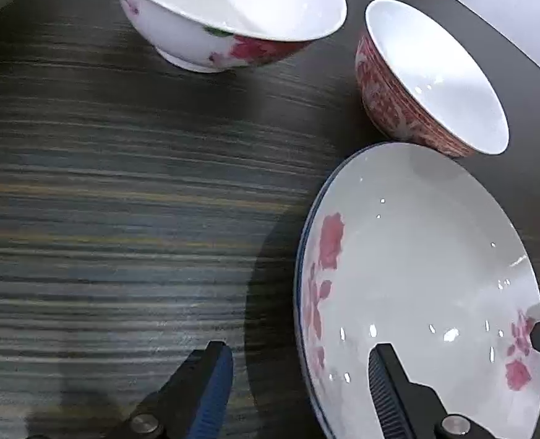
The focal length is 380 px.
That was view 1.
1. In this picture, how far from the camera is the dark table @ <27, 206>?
0.118 metres
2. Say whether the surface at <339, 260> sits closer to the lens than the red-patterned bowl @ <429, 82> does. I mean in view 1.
yep
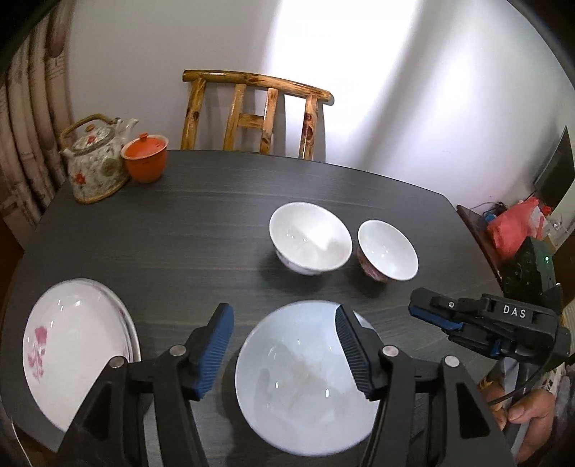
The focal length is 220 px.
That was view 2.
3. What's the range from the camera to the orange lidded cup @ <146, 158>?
0.286 metres
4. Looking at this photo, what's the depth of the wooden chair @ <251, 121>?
0.523 metres
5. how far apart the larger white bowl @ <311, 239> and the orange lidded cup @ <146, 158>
0.297 metres
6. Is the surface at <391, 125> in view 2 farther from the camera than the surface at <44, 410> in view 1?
yep
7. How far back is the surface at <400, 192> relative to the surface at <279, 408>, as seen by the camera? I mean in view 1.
0.046 metres
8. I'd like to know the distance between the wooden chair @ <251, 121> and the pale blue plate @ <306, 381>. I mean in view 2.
0.588 metres
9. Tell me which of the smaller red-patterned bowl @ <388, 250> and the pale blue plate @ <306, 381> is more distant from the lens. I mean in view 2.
the smaller red-patterned bowl
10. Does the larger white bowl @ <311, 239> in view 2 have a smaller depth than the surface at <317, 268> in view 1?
nope
